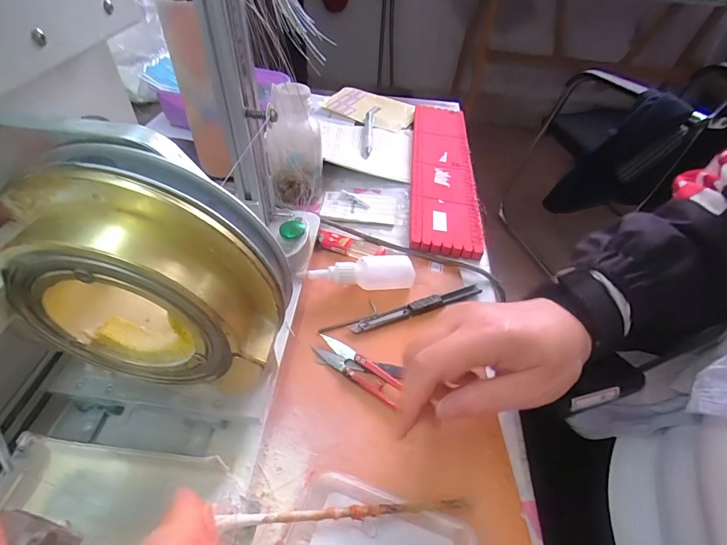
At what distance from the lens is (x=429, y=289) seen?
38.3cm

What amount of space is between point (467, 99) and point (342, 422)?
1.788m

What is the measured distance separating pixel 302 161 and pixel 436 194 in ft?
0.545

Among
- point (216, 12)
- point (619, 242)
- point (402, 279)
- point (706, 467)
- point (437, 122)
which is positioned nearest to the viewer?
point (706, 467)

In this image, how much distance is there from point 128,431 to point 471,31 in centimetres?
150.5

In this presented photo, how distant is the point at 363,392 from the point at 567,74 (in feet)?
6.012

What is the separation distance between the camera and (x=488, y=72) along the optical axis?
1.565 metres

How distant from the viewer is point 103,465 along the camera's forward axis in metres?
0.236

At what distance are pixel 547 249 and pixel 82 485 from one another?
1866 millimetres

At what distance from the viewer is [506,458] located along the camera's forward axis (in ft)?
0.880

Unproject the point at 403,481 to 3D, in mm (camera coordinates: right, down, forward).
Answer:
(27, 140, 254)

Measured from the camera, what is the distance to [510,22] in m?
1.251

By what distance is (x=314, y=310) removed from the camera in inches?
13.77

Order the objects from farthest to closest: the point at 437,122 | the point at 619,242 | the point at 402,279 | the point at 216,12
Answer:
1. the point at 437,122
2. the point at 402,279
3. the point at 619,242
4. the point at 216,12

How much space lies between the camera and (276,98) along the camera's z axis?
375 mm

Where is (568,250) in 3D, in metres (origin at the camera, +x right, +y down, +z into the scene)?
(0.951, -0.101, 1.765)

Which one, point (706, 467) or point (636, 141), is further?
point (636, 141)

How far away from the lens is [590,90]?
5.219 ft

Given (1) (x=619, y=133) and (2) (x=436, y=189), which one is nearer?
(2) (x=436, y=189)

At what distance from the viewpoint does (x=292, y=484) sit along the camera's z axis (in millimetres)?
251

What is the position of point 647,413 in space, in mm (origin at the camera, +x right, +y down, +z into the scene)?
(245, 122, 329)

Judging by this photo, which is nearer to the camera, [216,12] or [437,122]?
[216,12]

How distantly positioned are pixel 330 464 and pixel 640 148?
39.97 inches
